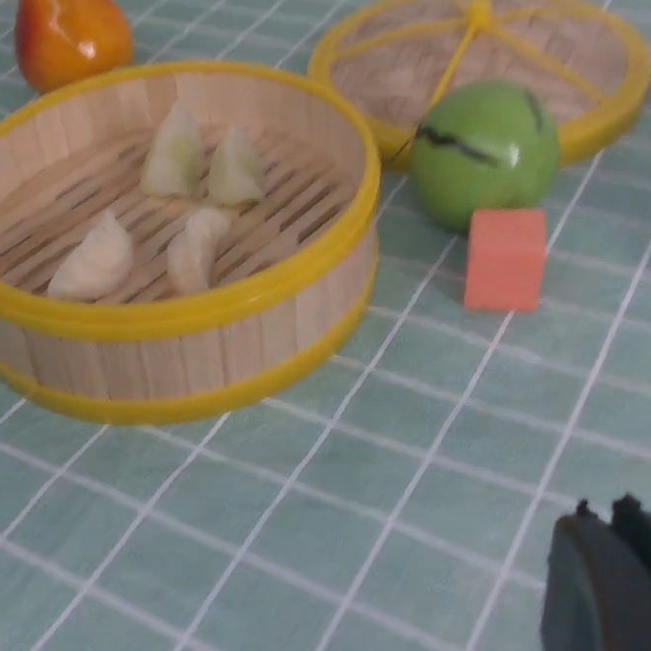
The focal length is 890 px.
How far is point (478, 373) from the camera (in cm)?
42.6
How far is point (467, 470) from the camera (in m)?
0.386
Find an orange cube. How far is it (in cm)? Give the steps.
Location: (509, 229)
Opposite edges: (503, 309), (508, 210)
Span in the image = √((508 - 503)² + (309 - 210)²) = 99 px
True span ≈ 5.0 cm
Distance from the camera = focal length · true span / span in the image = 890 · 5.0 / 99 = 44.9 cm
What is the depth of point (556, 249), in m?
0.487
